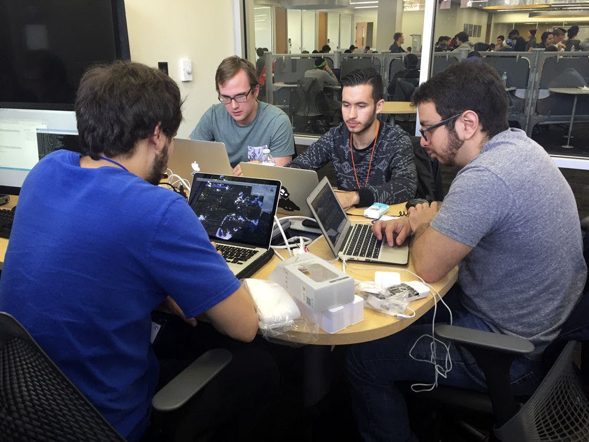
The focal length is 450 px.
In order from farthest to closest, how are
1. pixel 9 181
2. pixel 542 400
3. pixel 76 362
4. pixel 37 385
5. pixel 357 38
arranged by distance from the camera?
pixel 357 38 > pixel 9 181 > pixel 542 400 > pixel 76 362 > pixel 37 385

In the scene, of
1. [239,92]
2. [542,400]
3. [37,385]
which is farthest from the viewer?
[239,92]

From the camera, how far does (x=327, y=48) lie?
4488 millimetres

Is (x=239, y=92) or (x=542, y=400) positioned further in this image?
(x=239, y=92)

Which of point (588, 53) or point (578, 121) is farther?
point (578, 121)

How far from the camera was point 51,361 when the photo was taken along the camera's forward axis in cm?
66

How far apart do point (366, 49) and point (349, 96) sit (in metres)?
2.46

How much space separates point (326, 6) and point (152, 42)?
183 cm

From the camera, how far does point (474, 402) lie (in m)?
1.18

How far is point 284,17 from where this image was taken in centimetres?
431

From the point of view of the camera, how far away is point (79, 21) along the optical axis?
2506 millimetres

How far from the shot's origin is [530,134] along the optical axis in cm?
430

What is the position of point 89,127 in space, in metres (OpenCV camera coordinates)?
(-0.44, -0.20, 0.96)

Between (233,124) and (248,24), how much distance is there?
179 centimetres

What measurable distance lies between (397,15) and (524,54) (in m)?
1.21

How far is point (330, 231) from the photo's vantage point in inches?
55.5

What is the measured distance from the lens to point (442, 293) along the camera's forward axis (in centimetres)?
123

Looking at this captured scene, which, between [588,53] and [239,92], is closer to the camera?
[239,92]

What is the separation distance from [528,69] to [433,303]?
374 centimetres

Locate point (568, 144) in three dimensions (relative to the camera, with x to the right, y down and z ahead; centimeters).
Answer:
(278, -77, 452)

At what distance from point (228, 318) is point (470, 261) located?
0.74 metres

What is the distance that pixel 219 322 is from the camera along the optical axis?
970mm

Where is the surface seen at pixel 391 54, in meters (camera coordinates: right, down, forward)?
(0.90, -1.54, 4.14)
